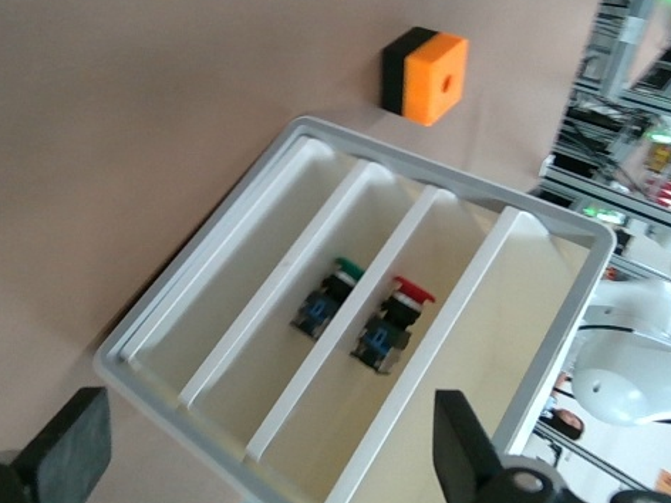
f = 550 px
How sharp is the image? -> The image is a little soft, with fine details slightly blurred.
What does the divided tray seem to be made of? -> Plastic
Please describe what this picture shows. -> A gray tray with long compartments holds two small push-button parts, one with a green cap and one with a red cap, on a brownish surface beside an orange and black block, with dark gripper fingers at the bottom and a cluttered workspace to the right.
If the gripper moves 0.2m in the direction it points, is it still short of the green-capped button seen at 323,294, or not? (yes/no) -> yes
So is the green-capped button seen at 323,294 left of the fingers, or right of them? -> right
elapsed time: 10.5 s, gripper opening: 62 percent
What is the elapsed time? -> 10.5 s
